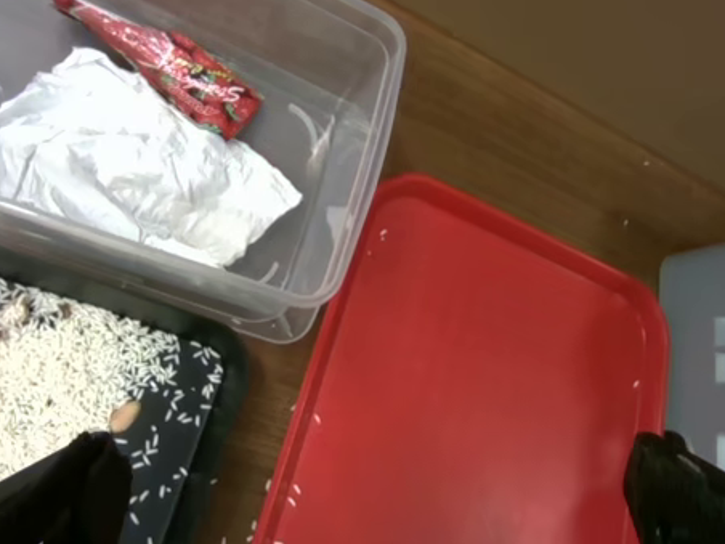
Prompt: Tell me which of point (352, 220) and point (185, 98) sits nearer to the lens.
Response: Point (352, 220) is the nearer one.

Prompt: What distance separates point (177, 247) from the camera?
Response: About 12.4in.

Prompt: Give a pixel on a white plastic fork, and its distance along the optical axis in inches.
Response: I don't see any white plastic fork in this image.

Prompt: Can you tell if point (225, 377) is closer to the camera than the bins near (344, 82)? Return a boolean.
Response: True

